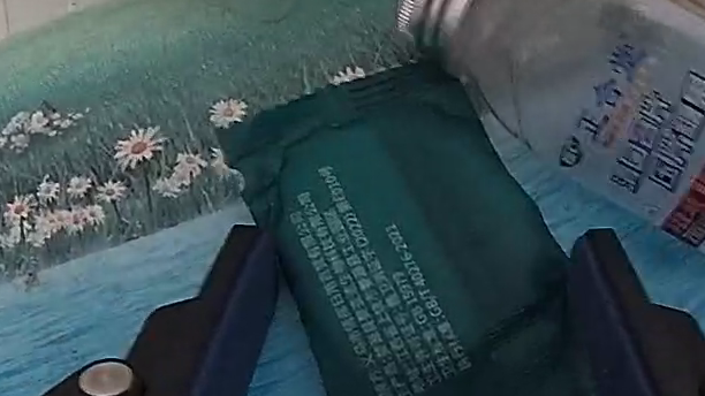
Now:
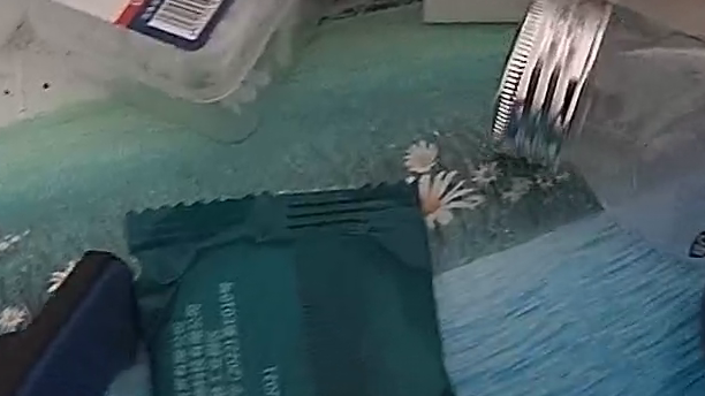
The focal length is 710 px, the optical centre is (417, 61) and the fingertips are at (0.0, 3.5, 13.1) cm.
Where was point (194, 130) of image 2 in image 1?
[237, 12]
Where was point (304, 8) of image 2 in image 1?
out of view
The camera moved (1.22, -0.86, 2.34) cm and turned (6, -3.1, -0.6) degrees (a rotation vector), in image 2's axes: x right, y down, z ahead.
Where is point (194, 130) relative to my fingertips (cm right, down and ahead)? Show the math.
Same point in image 1: (237, 12)
Lens distortion: small
With the camera's turn undone = (237, 12) rotated by (-6, 3.1, 0.6) degrees = (278, 85)
Disparity in x = 278 − 194 = 84 px
Pixels from centre = 278 − 417 = -139 px
Depth = (focal length × move right − pixels from centre × move ahead) / disparity = (710 × 1.22 − (-139) × 2.34) / 84 = (866.2 − (-325.26)) / 84 = 1191.46 / 84 = 14.2 cm
Right of the camera ≈ -4.7 cm
Down from the camera ≈ 1.4 cm
From the fingertips = (right, down, depth) − fingertips = (-4.7, 1.4, 14.2) − (0.0, 3.5, 13.1) = (-4.7, -2.1, 1.1) cm
Would closing now pinch that exact spot? no
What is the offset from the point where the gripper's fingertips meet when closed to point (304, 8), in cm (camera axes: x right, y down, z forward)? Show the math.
Same point in image 1: out of view, so can't triangulate
Depth by eye ≈ 14.0 cm
Right of the camera = (x − centre x) × depth / focal length = (304 − 417) × 14.0 / 710 = -2.2 cm
Down from the camera = (y − centre y) × depth / focal length = (8 − 61) × 14.0 / 710 = -1.0 cm
From the fingertips = (right, down, depth) − fingertips = (-2.2, -1.0, 14.0) − (0.0, 3.5, 13.1) = (-2.2, -4.5, 0.9) cm
Would closing now pinch that exact spot? no
